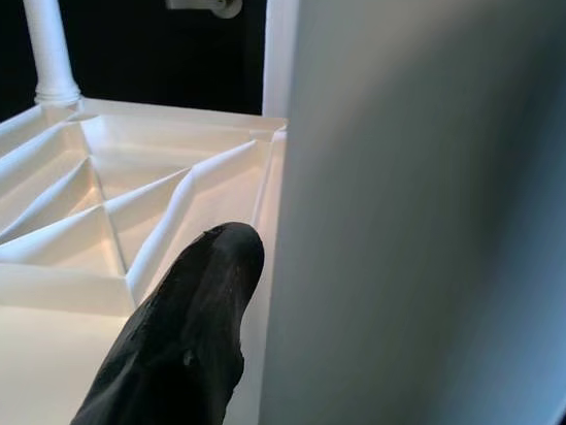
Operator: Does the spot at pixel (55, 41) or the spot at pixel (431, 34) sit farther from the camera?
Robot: The spot at pixel (55, 41)
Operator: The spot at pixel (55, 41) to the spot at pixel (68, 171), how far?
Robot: About 18.8 cm
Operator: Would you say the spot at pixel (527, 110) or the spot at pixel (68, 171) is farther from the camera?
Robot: The spot at pixel (68, 171)
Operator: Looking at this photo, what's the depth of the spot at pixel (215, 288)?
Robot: About 7.2 cm
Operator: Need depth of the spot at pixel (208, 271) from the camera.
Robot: About 7.4 cm
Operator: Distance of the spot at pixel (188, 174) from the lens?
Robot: About 35.9 cm
